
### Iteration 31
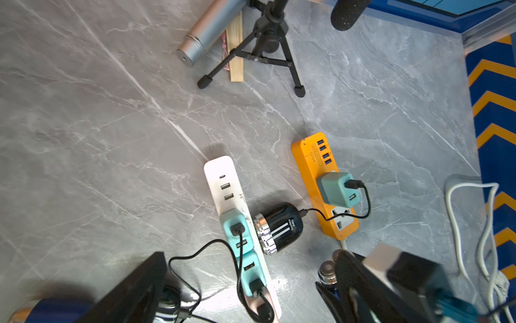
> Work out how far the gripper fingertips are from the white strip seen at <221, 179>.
156 millimeters
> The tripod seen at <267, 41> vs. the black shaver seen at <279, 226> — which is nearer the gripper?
The black shaver
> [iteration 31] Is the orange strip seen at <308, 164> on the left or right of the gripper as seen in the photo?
Right

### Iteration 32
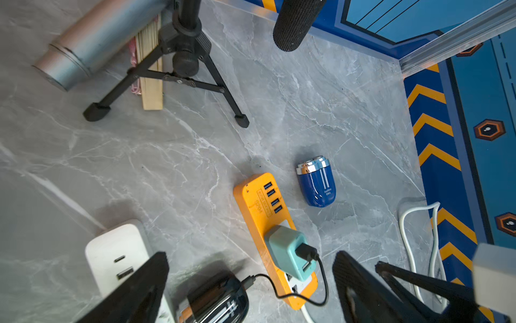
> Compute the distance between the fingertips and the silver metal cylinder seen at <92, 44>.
213 millimeters

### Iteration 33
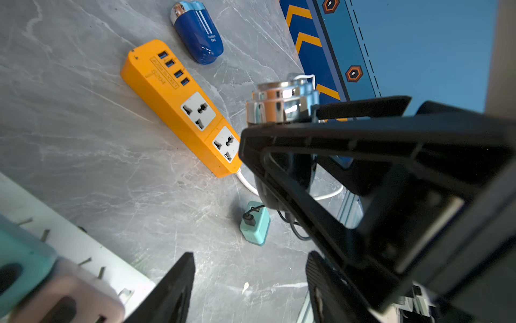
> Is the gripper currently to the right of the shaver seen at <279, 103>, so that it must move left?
No

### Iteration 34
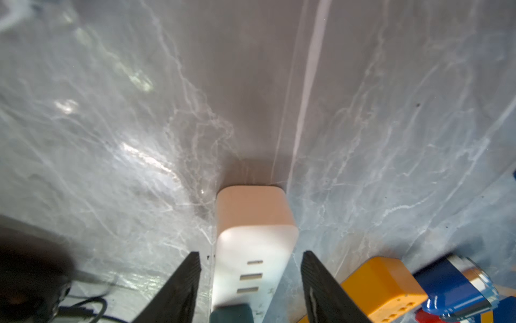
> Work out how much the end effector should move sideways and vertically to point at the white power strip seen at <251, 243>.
Left: 1 millimeter and up: 19 millimeters

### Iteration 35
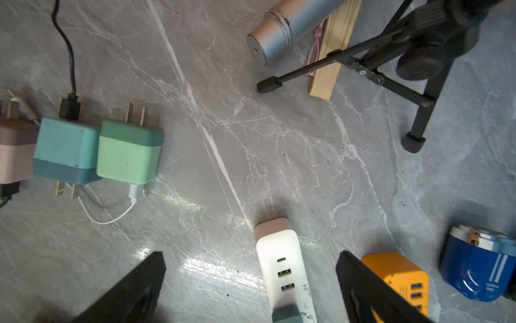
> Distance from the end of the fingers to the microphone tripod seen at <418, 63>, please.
141 millimeters
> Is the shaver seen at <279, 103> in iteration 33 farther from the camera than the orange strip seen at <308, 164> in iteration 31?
No
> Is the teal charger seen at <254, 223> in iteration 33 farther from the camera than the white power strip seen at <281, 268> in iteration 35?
Yes
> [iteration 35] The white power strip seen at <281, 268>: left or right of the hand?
Right
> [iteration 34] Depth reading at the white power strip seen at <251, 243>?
82 millimeters
